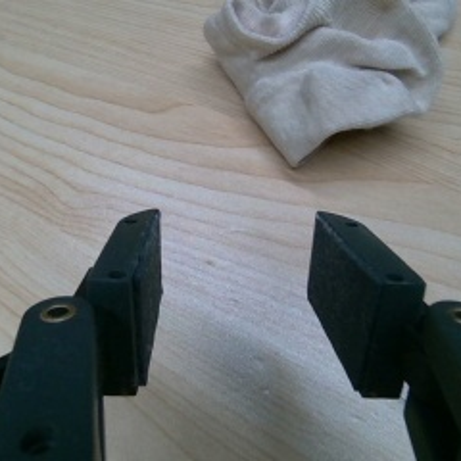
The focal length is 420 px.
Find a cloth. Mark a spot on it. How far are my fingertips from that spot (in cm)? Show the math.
Where the fingertips would meet: at (235, 254), depth ~ 11.2 cm
Cloth: at (331, 62), depth ~ 16.4 cm
Forward = object depth - fingertip depth = 16.4 - 11.2 = 5.2 cm
Right of the fingertips ~ 4.2 cm
Down from the fingertips ~ -7.3 cm
Straight-line distance = sqrt(forward**2 + right**2 + down**2) = sqrt(5.2**2 + 4.2**2 + (-7.3)**2) = 9.9 cm
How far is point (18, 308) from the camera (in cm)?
14.0
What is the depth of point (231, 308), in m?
0.136
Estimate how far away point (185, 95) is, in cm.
20.0
